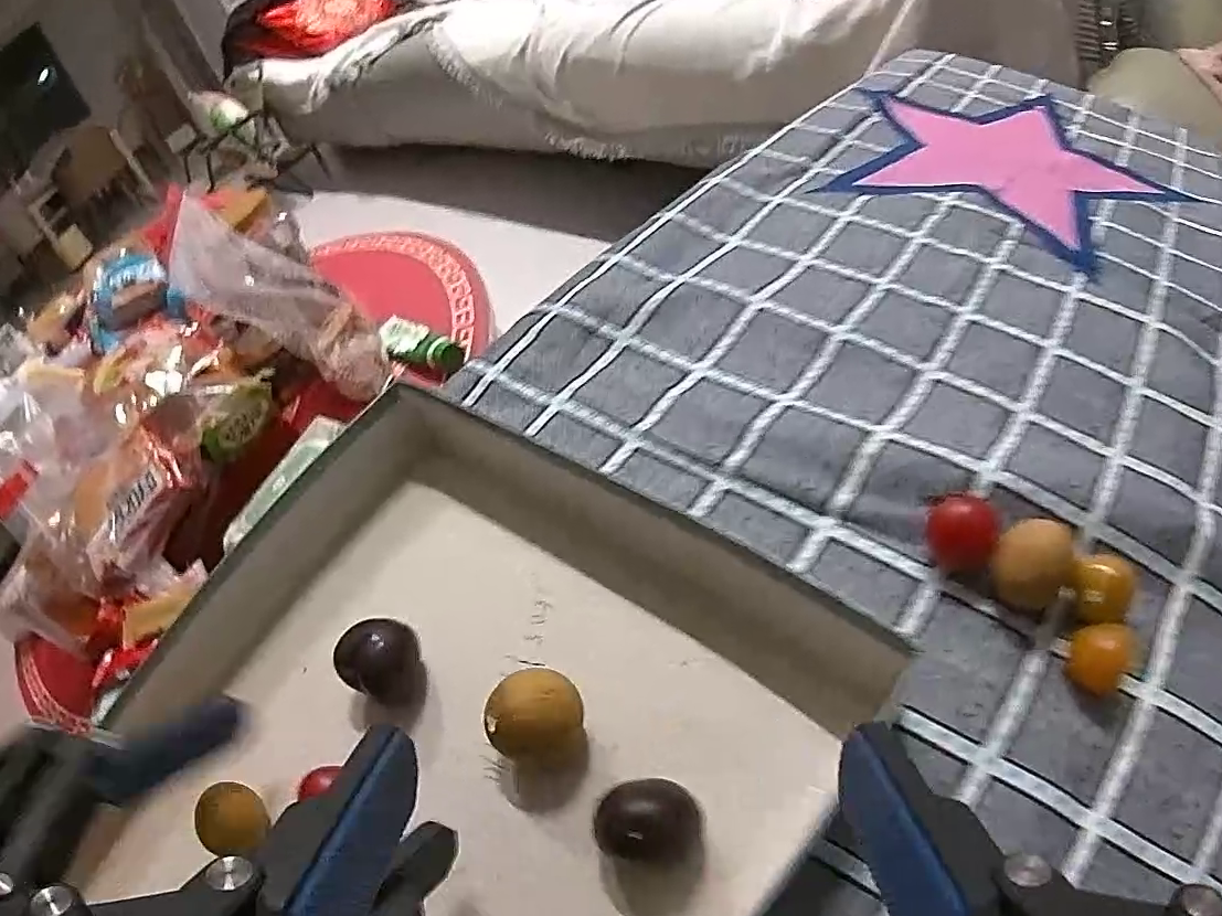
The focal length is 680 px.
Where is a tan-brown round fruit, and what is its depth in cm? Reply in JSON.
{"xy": [534, 713], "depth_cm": 17.3}
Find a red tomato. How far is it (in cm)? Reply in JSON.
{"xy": [958, 524], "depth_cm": 18.0}
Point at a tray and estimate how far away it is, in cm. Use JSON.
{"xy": [719, 673], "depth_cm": 19.1}
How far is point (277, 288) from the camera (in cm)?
53.4
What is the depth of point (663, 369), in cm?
26.6
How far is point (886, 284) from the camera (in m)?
0.26
